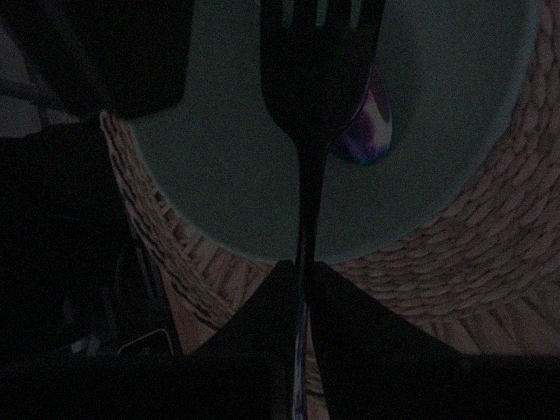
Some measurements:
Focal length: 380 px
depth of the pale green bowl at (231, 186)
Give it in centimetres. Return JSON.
{"result_cm": 17.5}

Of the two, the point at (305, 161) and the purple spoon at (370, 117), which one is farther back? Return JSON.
{"result": "purple spoon at (370, 117)"}

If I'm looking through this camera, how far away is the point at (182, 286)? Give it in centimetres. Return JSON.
{"result_cm": 27.1}

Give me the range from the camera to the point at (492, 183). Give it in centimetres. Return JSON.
{"result_cm": 16.9}

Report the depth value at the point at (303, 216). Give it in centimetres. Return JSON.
{"result_cm": 9.9}

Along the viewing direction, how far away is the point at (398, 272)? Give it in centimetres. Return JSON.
{"result_cm": 19.6}

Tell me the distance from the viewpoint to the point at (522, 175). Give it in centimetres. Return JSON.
{"result_cm": 16.3}

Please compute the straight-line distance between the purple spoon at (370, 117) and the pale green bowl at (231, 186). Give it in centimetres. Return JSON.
{"result_cm": 7.2}

